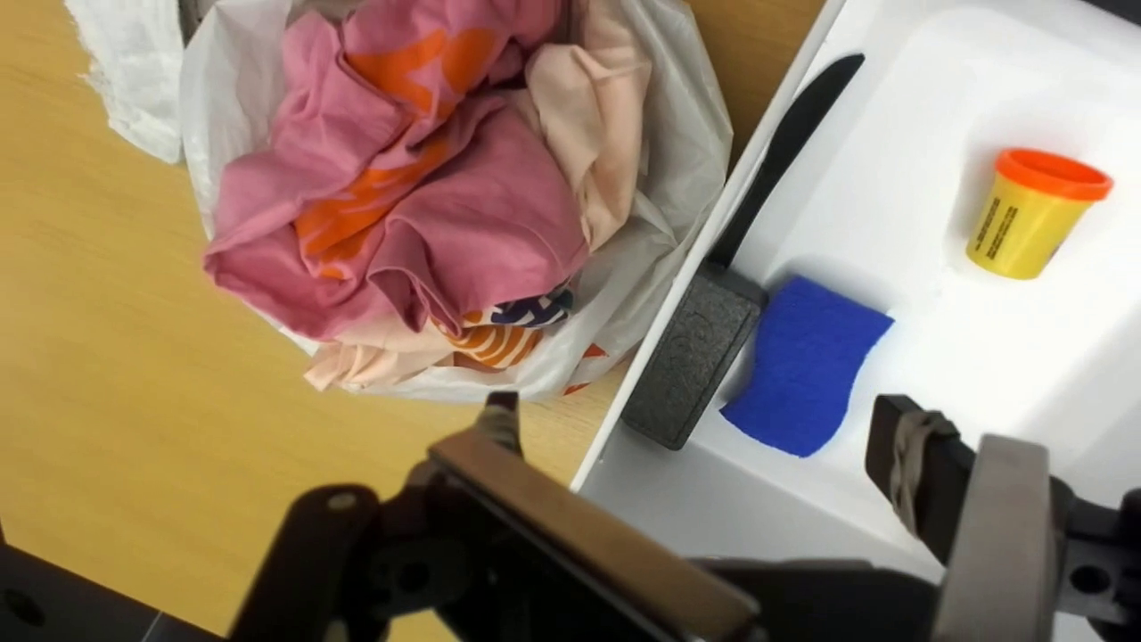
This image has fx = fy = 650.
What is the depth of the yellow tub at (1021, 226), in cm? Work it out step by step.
Physical span: about 6.6 cm
Edge pixels: (1019, 279), (1059, 155)
Span in the image = sqrt((1059 - 1019)^2 + (279 - 155)^2) = 130 px
Depth = focal length * physical span / span in the image = 650 * 6.6 / 130 = 33.0 cm
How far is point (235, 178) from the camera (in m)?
0.331
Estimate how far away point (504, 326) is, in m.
0.352
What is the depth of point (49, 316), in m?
0.647
